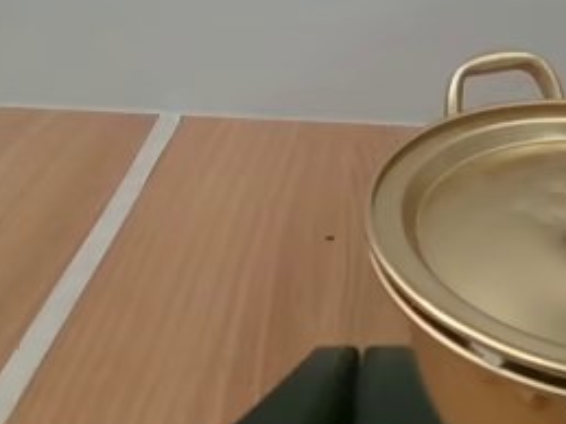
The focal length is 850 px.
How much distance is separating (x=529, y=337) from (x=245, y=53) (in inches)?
11.84

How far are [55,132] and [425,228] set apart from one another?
0.28m

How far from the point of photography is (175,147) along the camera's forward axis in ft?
1.58

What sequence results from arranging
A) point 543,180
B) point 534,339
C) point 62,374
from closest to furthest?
point 534,339
point 543,180
point 62,374

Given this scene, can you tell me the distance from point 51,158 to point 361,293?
7.90 inches

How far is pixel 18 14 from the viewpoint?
1.638 ft

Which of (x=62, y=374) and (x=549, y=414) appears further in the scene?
(x=62, y=374)

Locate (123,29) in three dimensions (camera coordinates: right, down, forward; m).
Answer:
(-0.086, -0.102, 0.493)

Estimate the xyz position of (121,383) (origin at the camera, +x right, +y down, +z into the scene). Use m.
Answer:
(-0.057, 0.063, 0.334)

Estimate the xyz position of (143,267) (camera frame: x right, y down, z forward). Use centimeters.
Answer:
(-5.9, 2.4, 39.3)

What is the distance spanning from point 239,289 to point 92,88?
0.20 meters

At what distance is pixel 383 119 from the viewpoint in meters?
0.49

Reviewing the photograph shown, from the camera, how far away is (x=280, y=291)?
1.222 feet

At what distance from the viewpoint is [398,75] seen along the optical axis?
477 millimetres

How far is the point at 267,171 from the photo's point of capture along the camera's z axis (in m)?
0.46

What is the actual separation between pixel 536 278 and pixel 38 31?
0.35m

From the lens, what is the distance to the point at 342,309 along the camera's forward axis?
36.0 centimetres

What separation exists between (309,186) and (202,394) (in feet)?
0.49

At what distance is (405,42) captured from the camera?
0.47 meters

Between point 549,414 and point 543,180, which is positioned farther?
point 543,180

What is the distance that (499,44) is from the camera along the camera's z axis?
456 millimetres

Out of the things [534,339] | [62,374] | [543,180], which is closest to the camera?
[534,339]
